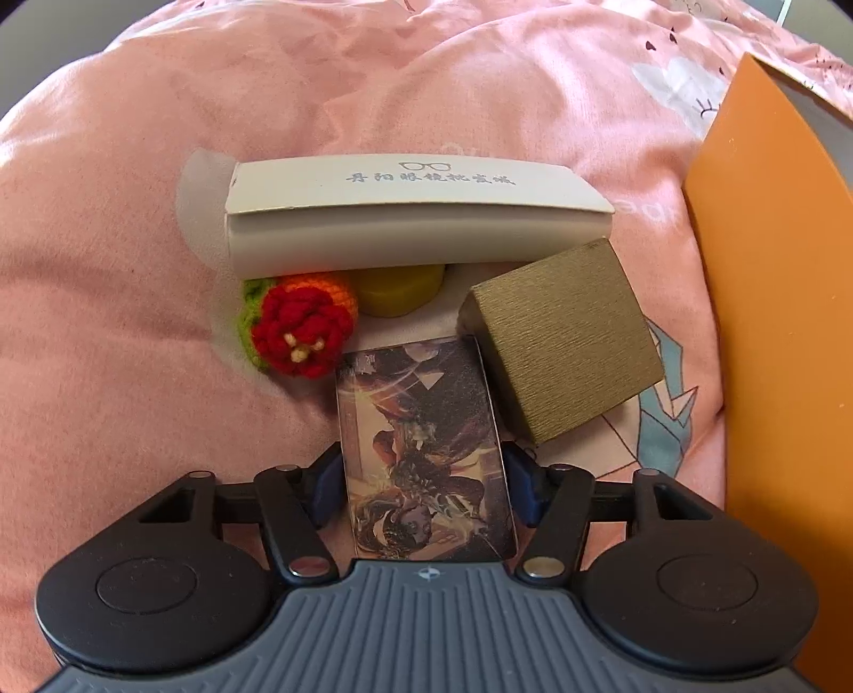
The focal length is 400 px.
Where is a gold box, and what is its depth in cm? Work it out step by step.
Position in the image: (560, 341)
Edge pixels: (524, 265), (596, 417)
Apparent size = √((596 − 524)² + (417 − 265)²) = 168 px
Actual size ≈ 5.9 cm
Distance = focal length × actual size / apparent size = 400 × 5.9 / 168 = 14.0 cm
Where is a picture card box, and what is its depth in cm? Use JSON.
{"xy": [424, 443], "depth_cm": 13.5}
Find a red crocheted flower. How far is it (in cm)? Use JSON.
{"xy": [299, 328], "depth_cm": 13.1}
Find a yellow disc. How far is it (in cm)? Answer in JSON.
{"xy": [400, 288], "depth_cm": 16.3}
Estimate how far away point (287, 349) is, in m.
0.13
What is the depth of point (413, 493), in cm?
12.8
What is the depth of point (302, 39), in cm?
18.6
